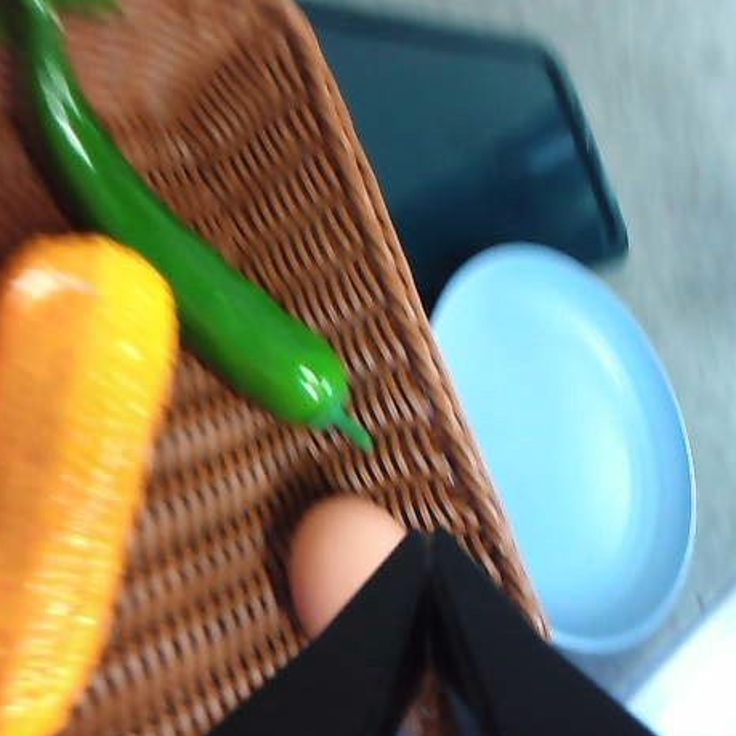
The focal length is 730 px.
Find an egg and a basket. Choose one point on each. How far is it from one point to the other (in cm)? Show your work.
Egg: at (334, 552), depth ≈ 24.4 cm
Basket: at (281, 198), depth ≈ 28.1 cm
Offset across the image ≈ 13.0 cm
Depth offset = 28.1 - 24.4 = 3.7 cm
Straight-line distance = √(offset across the image² + depth offset²) = √(13.0² + 3.7²) = 13.5 cm
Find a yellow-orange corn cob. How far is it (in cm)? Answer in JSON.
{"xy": [56, 470], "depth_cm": 18.1}
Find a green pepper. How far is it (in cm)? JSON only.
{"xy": [194, 276], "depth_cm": 24.4}
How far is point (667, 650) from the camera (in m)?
0.40
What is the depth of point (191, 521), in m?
0.25
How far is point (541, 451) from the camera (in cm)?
38.6
